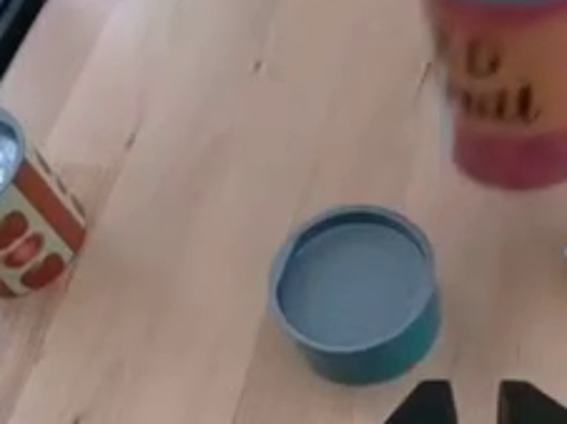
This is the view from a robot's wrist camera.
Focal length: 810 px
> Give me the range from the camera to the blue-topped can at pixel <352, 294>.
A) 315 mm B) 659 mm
A
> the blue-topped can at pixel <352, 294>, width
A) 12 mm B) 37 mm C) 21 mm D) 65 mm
D
